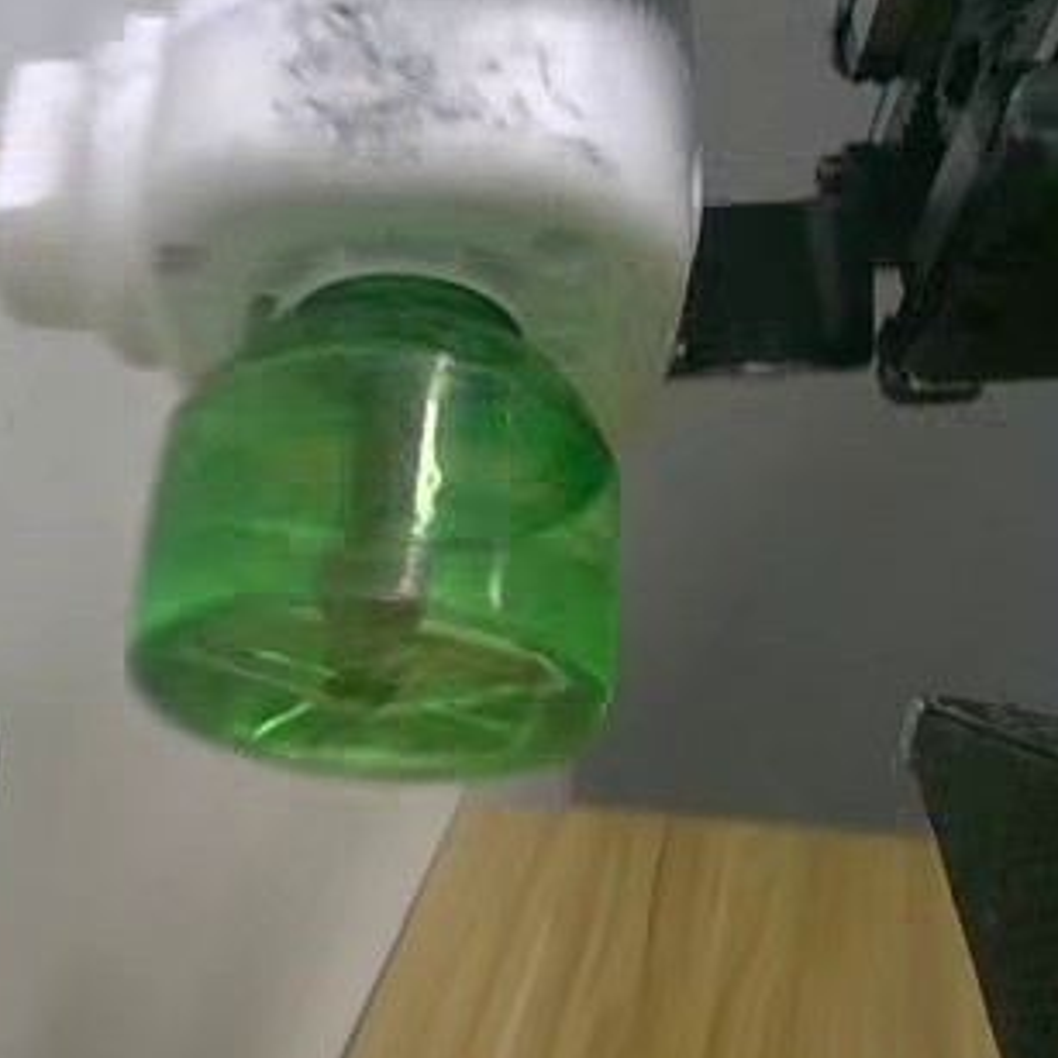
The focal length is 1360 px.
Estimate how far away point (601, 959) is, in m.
0.551
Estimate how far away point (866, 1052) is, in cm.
48.2
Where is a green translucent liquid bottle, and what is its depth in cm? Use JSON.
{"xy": [387, 501], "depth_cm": 10.1}
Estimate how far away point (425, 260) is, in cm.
10.9
